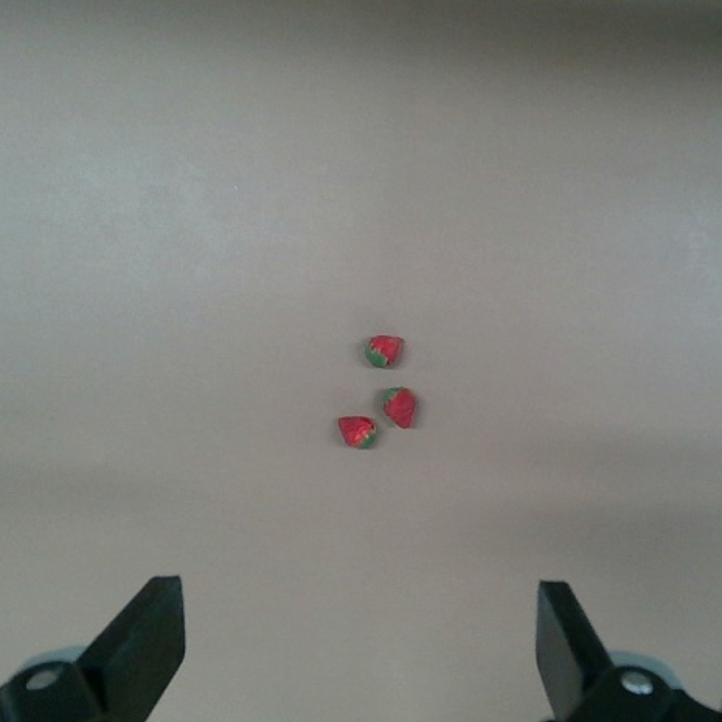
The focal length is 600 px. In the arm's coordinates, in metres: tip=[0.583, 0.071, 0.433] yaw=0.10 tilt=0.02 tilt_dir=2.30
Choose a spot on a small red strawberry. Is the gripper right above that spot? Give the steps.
Small red strawberry: pixel (396, 402)
Going straight down, the gripper lands at: (396, 392)
Gap right in the image ≈ 0.000 m
Gap up in the image ≈ -0.010 m
Image right, in the arm's axes = (cos(yaw), sin(yaw)) = (cos(0.10), sin(0.10)) = (0.995, 0.100)
Image up, in the arm's axes = (-sin(yaw), cos(yaw)) = (-0.100, 0.995)
Move = gap right × image right + gap up × image up = 0.000 × (0.995, 0.100) + (-0.010) × (-0.100, 0.995) = (0.001, -0.010) m
New position = tip + move = (0.583, 0.071) + (0.001, -0.010) = (0.584, 0.061) m
Length of the move = √(0.001² + (-0.010)²) = 0.010 m
Lined up (within 0.02 m)? 0.010 < 0.02, so yes
